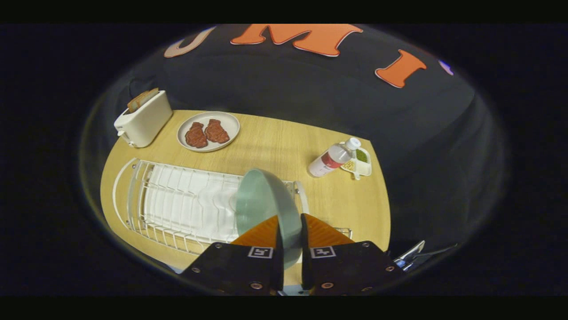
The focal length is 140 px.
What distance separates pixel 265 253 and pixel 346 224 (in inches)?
13.20

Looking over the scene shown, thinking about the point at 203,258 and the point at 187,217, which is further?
the point at 187,217

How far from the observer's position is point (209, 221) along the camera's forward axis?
0.24 m

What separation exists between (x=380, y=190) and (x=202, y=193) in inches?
22.49

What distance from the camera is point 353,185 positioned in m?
0.39

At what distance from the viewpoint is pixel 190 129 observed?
313 millimetres

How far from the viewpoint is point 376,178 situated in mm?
432

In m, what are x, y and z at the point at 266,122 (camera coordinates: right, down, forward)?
(-0.059, -0.141, 0.416)

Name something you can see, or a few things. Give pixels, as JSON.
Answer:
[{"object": "pale green round plate", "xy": [264, 200]}, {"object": "white wire dish rack", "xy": [177, 204]}]

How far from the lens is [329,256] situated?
6.3cm

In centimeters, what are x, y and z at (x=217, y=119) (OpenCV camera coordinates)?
(-21.0, -14.7, 36.9)

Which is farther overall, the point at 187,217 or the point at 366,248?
the point at 187,217

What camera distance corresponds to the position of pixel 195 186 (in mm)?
262

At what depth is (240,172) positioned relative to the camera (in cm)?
32.2

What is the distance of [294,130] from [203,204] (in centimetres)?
34.6

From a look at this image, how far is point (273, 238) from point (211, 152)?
1.009 feet

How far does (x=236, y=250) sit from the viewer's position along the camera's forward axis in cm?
7.0
